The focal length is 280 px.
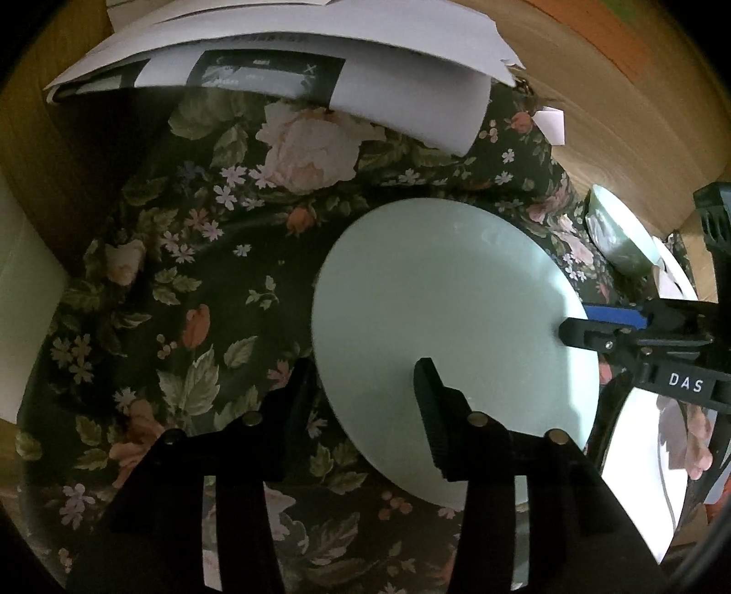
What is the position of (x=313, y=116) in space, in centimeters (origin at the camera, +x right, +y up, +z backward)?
(-2.4, 8.1, -10.8)

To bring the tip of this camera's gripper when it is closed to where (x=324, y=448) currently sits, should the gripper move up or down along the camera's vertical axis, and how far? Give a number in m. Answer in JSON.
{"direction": "down", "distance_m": 0.030}

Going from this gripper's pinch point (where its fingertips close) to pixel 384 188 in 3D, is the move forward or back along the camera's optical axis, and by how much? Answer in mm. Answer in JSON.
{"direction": "forward", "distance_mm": 33}

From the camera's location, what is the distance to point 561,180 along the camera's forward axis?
0.195 meters

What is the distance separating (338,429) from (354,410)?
0.064 feet

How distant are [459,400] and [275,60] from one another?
0.376 ft

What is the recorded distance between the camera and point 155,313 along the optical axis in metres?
0.117

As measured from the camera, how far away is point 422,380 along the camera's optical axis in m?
0.102

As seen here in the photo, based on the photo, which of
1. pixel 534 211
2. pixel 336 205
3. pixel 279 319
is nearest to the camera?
pixel 279 319

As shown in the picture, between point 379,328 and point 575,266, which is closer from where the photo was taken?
point 379,328

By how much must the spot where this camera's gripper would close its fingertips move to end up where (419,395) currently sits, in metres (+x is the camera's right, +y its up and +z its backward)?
(0.021, -0.004, 0.029)

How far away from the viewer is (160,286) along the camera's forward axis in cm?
12.4

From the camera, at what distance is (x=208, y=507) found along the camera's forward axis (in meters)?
0.080

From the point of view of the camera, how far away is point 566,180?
7.92 inches

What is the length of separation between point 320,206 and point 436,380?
4.88 inches

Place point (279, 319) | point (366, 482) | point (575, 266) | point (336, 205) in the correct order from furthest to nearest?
point (575, 266)
point (336, 205)
point (279, 319)
point (366, 482)

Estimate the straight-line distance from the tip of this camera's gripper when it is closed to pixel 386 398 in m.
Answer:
0.026

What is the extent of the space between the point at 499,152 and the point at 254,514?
0.200m

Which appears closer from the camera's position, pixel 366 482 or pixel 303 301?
pixel 366 482

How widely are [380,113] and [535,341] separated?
0.494 feet

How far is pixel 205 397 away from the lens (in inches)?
4.07

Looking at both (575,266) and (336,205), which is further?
(575,266)

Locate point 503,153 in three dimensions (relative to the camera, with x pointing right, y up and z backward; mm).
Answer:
(88, 89, -145)

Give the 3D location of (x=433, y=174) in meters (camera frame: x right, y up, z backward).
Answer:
(0.041, 0.071, -0.153)

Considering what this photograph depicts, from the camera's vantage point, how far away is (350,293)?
0.123 meters

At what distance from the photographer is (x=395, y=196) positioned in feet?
0.577

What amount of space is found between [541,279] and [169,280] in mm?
233
